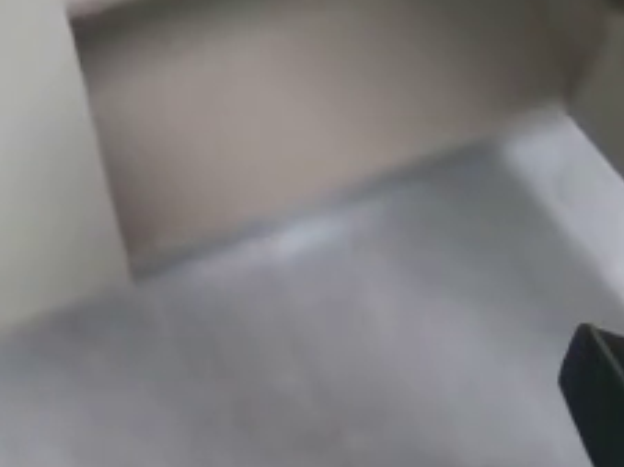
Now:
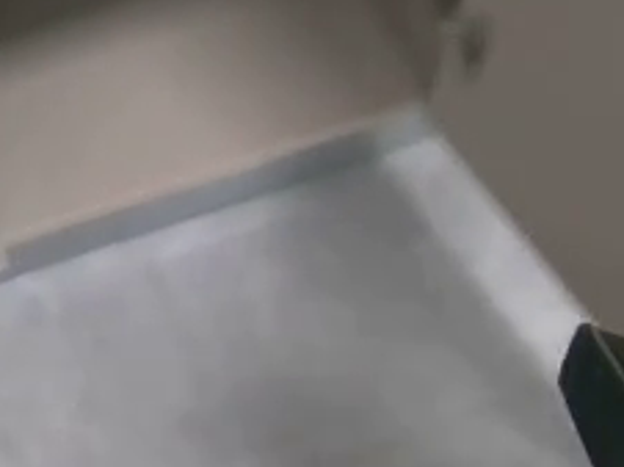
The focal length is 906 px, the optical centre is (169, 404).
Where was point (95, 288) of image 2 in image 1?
[211, 294]
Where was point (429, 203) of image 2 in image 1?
[553, 196]
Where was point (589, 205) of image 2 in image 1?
out of view
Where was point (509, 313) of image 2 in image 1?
out of view
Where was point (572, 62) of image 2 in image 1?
out of view
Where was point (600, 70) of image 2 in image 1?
out of view
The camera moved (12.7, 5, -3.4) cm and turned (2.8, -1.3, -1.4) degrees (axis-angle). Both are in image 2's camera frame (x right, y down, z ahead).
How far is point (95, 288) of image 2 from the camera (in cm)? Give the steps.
In image 1: (211, 294)
Lens distortion: small
Corrected for the turn = (211, 294) rotated by (-2.8, 1.3, 1.4) degrees = (234, 340)
Parallax in x = 234 − 95 = 139 px
Pixels from centre = 234 − 169 = 65 px
Depth = (focal length × move right − pixels from centre × move ahead) ÷ parallax = (906 × 12.7 − 65 × (-3.4)) ÷ 139 = (11506.2 − (-221)) ÷ 139 = 11727.2 ÷ 139 = 84.4 cm
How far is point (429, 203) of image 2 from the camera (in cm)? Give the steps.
In image 1: (553, 196)
Lens distortion: small
Corrected for the turn = (553, 196) rotated by (-2.8, 1.3, 1.4) degrees = (578, 250)
Parallax in x = 578 − 429 = 149 px
Pixels from centre = 578 − 169 = 409 px
Depth = (focal length × move right − pixels from centre × move ahead) ÷ parallax = (906 × 12.7 − 409 × (-3.4)) ÷ 149 = (11506.2 − (-1390.6)) ÷ 149 = 12896.8 ÷ 149 = 86.6 cm
